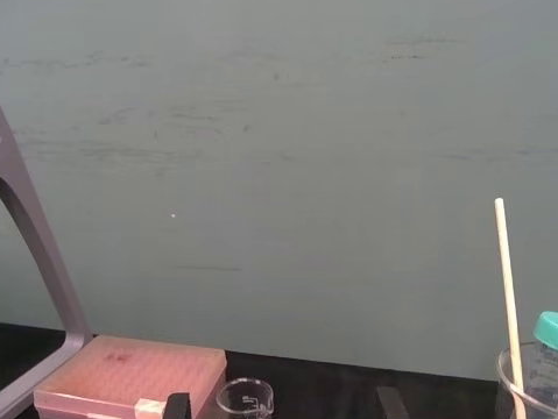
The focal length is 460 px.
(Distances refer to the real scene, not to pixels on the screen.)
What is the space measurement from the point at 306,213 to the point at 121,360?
1.307ft

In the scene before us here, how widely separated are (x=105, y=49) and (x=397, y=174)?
18.35 inches

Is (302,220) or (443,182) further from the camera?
(302,220)

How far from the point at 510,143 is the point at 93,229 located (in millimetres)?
648

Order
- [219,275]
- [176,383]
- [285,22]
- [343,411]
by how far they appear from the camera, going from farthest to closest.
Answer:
[219,275] > [285,22] > [343,411] > [176,383]

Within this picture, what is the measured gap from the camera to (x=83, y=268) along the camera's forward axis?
2.617 feet

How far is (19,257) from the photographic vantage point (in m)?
0.815

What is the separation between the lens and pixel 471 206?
0.637m

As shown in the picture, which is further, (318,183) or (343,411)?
(318,183)

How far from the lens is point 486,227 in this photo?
64.0cm

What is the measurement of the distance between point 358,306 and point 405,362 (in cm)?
12.0

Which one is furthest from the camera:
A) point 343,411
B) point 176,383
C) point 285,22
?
point 285,22

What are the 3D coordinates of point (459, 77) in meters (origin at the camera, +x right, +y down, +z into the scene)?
(0.228, -0.166, 0.603)

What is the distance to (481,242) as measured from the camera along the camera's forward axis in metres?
0.646

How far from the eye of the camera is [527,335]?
26.02 inches

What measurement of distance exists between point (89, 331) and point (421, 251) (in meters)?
0.458

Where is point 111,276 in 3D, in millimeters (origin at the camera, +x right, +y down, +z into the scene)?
(-297, 119, 790)

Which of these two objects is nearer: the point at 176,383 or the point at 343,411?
the point at 176,383

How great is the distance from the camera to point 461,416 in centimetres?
35.1

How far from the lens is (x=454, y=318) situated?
2.236ft

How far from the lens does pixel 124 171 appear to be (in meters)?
0.733

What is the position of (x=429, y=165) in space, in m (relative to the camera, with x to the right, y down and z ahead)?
(0.202, -0.058, 0.636)

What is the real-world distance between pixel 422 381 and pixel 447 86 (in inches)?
15.12
